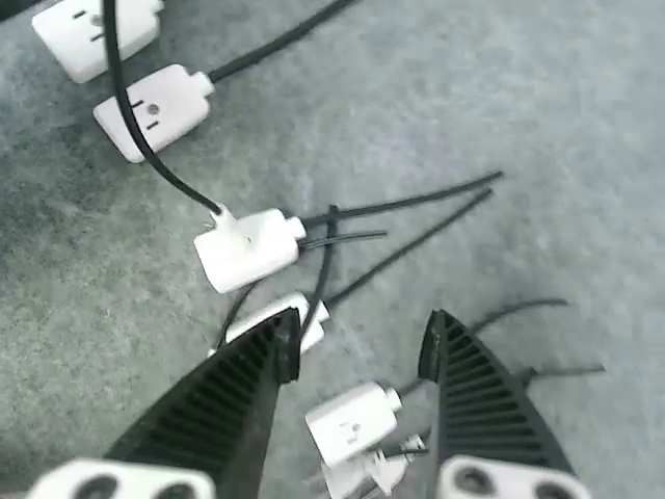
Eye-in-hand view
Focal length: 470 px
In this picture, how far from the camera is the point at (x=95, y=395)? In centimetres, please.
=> The estimated depth of the point at (x=95, y=395) from the camera is 25.9 cm.
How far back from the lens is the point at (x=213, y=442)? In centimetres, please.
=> The distance from the camera to the point at (x=213, y=442) comes out to 8.4 cm.
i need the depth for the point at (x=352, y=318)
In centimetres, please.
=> From where the picture was taken, the point at (x=352, y=318) is about 29.1 cm away.
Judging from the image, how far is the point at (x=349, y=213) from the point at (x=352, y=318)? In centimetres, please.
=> A string stretched from the point at (x=349, y=213) to the point at (x=352, y=318) would measure 6.5 cm.
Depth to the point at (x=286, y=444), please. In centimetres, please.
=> From the viewpoint of this photo, the point at (x=286, y=444) is 28.5 cm away.
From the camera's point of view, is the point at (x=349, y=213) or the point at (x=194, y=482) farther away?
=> In terms of distance to the camera, between the point at (x=194, y=482) and the point at (x=349, y=213) the larger belongs to the point at (x=349, y=213).
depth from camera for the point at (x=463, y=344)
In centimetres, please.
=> The depth of the point at (x=463, y=344) is 11.6 cm.
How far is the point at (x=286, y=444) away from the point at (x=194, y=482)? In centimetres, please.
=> Straight-line distance, the point at (x=286, y=444) to the point at (x=194, y=482): 23.1 cm.
